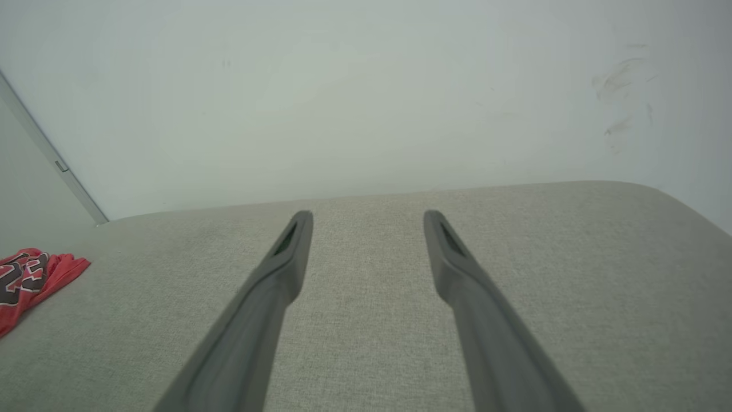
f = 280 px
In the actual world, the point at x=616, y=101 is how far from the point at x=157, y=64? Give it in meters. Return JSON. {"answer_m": 0.928}
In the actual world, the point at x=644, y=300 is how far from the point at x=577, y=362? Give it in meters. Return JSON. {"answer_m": 0.097}
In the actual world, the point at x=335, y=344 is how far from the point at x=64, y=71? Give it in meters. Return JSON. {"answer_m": 0.928}
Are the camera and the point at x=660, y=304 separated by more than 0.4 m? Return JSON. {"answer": false}
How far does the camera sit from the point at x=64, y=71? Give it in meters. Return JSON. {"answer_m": 0.640}
